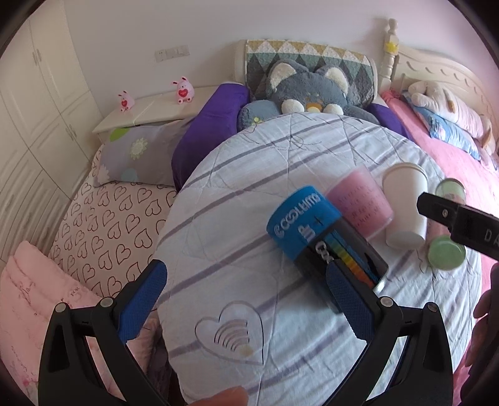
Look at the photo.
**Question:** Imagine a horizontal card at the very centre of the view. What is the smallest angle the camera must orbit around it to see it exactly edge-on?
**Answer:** 54°

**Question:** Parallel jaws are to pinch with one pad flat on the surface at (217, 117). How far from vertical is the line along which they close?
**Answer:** 17°

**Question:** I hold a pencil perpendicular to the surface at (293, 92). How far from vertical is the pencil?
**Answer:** 50°

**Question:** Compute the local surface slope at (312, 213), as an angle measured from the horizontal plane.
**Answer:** 7°

